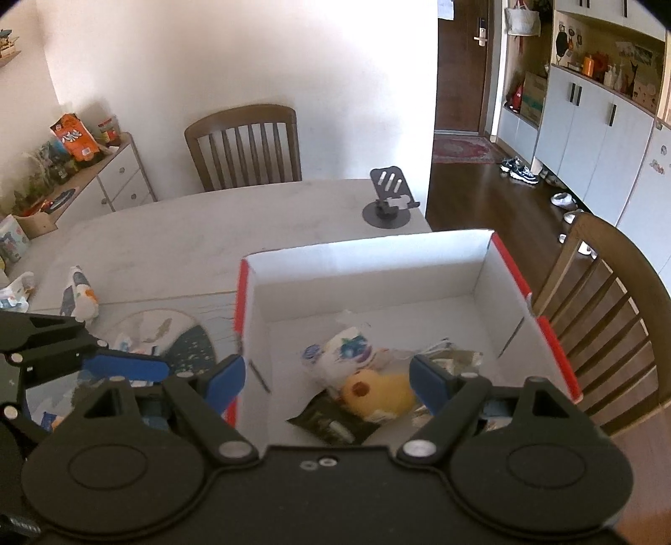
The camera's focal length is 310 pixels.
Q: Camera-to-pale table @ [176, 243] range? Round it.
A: 52 cm
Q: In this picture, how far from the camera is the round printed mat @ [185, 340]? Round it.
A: 38 cm
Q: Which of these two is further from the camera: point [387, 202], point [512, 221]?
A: point [512, 221]
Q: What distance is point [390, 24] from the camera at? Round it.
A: 80 cm
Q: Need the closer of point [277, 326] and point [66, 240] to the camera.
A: point [277, 326]
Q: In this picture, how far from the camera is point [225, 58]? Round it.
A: 87 cm
